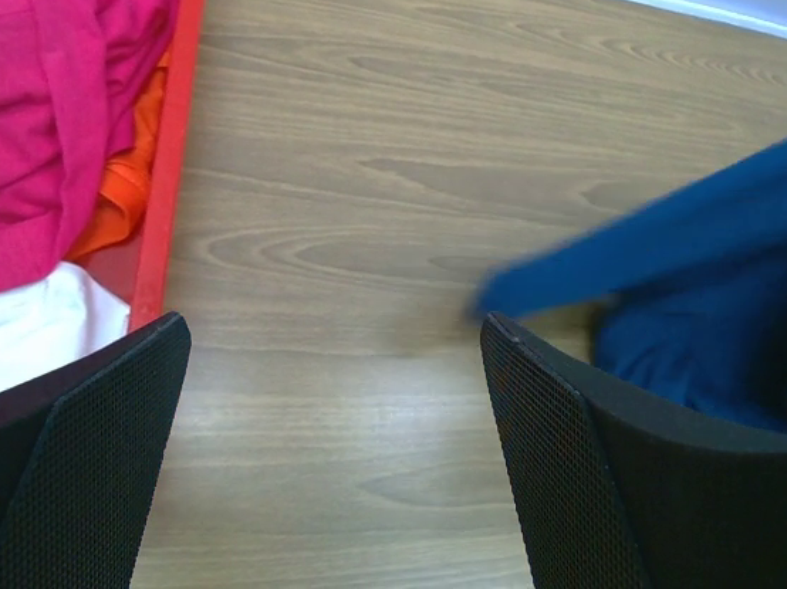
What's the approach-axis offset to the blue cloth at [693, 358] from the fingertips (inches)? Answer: 4.7 in
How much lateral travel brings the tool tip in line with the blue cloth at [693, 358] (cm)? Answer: Right by 25.4 cm
